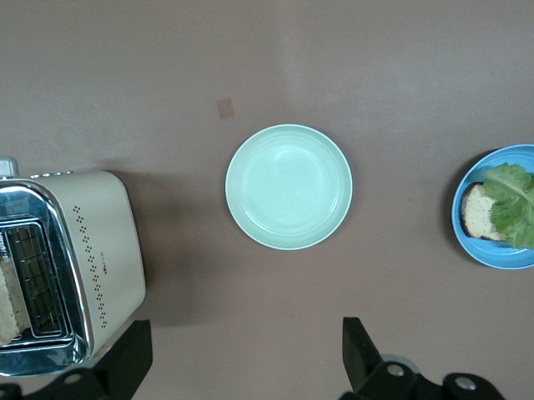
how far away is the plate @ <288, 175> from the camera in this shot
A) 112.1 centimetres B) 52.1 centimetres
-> B) 52.1 centimetres
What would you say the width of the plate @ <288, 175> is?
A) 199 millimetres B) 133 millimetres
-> A) 199 millimetres
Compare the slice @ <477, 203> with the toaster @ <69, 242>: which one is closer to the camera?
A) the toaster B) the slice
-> A) the toaster
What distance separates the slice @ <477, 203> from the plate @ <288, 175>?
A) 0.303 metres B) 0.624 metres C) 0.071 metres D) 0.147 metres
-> A) 0.303 metres
